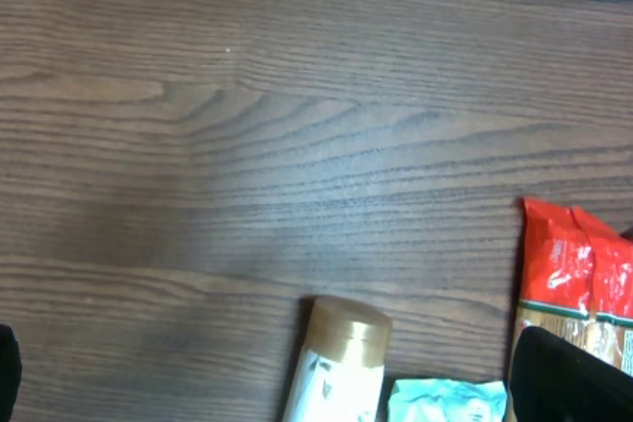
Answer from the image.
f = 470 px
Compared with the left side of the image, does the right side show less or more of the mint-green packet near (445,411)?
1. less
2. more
2
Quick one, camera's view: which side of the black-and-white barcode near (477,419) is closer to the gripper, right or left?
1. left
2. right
1
